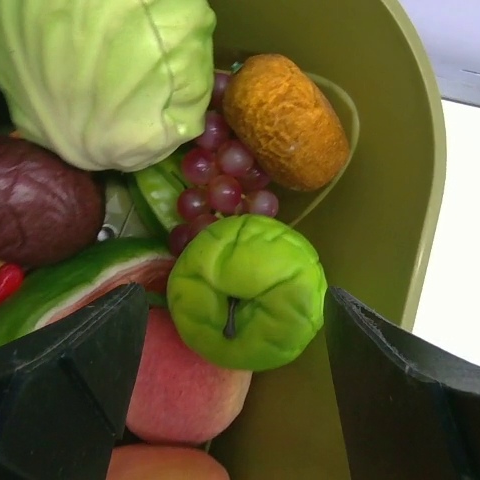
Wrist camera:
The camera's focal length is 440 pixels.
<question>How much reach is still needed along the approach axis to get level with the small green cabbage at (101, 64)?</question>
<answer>~2.4in</answer>
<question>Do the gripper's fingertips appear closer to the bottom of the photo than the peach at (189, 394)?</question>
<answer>No</answer>
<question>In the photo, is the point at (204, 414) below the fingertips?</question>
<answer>Yes</answer>
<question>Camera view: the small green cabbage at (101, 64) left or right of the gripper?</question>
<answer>Left</answer>
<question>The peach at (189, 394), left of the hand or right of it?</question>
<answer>Left</answer>
